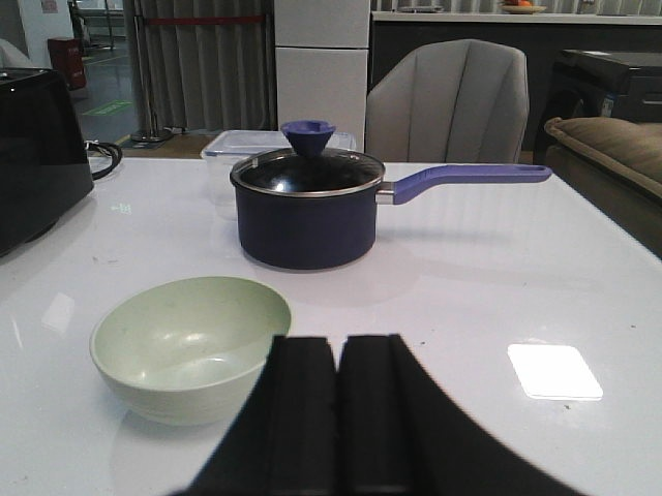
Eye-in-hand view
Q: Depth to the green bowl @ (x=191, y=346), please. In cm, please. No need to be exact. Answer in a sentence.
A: The z-distance from the camera to the green bowl @ (x=191, y=346) is 44 cm.
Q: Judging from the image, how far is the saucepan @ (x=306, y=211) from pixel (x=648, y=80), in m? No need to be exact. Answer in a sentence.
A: The saucepan @ (x=306, y=211) and pixel (x=648, y=80) sit about 1.66 m from each other.
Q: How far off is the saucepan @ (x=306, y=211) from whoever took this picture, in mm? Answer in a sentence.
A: Seen from the camera, the saucepan @ (x=306, y=211) lies at a depth of 529 mm.
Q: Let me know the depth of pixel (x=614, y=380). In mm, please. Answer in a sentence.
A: The camera is separated from pixel (x=614, y=380) by 408 mm.
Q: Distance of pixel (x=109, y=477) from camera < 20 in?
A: yes
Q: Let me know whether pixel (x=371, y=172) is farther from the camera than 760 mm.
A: no
